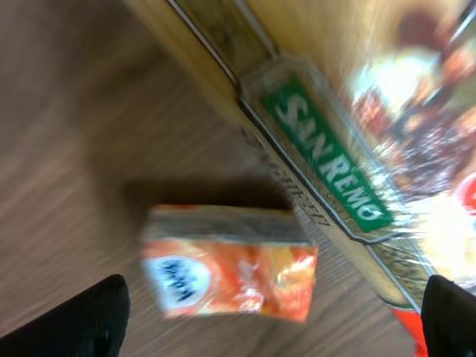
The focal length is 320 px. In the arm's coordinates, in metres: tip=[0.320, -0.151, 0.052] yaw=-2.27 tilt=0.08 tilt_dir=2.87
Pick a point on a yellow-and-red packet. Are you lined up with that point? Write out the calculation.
Yellow-and-red packet: pixel (231, 254)
Going straight down, the gripper lands at: (265, 184)
Error right in the image ≈ -0.014 m
Error up in the image ≈ -0.017 m
Image right, in the arm's axes = (cos(yaw), sin(yaw)) = (cos(-2.27), sin(-2.27)) = (-0.644, -0.765)
Image up, in the arm's axes = (-sin(yaw), cos(yaw)) = (0.765, -0.644)
Move = error right × image right + error up × image up = -0.014 × (-0.644, -0.765) + (-0.017) × (0.765, -0.644) = (-0.004, 0.022) m
Target = tip + move = (0.320, -0.151) + (-0.004, 0.022) = (0.316, -0.129) m
Distance to move = √((-0.004)² + 0.022²) = 0.022 m
Lined up (within 0.02 m)? 0.022 ≥ 0.02, so no
